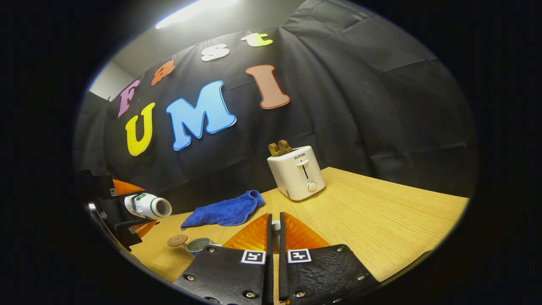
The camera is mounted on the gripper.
depth at point (291,164): 0.364 metres
point (283,93) to point (355,214) dist: 0.684 metres
camera depth of point (247,128): 0.611 metres
farther from lens, point (195,77) or point (332,247): point (195,77)
point (340,73) range from camera: 0.444 metres
point (283,93) z distance from camera: 0.649 metres
point (247,128) to point (340,73) dist: 0.529 metres
camera depth of point (355,214): 0.201 metres
